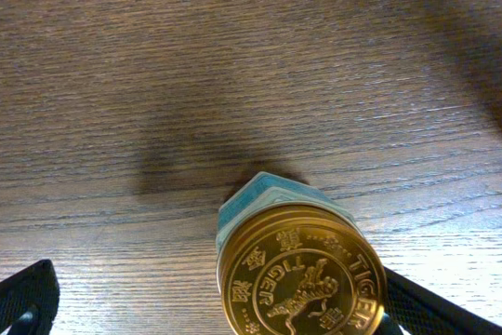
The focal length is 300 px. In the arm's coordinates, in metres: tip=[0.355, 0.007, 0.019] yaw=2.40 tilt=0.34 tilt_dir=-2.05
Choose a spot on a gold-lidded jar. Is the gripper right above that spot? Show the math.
Gold-lidded jar: pixel (301, 274)
Where the gripper would land: (211, 240)
Offset right in the image ≈ 0.026 m
Offset up in the image ≈ 0.010 m, after correcting for the viewing angle (in raw pixels, the point is below the landing spot)
Image right, in the arm's axes = (cos(yaw), sin(yaw)) = (cos(2.40), sin(2.40)) = (-0.737, 0.675)
Image up, in the arm's axes = (-sin(yaw), cos(yaw)) = (-0.675, -0.737)
Move = offset right · image right + offset up · image up = 0.026 · (-0.737, 0.675) + 0.010 · (-0.675, -0.737) = (-0.026, 0.010) m
Target = tip + move = (0.355, 0.007) + (-0.026, 0.010) = (0.329, 0.017) m
Distance to move = √((-0.026)² + 0.010²) = 0.028 m
Lined up (within 0.02 m)? 0.028 ≥ 0.02, so no
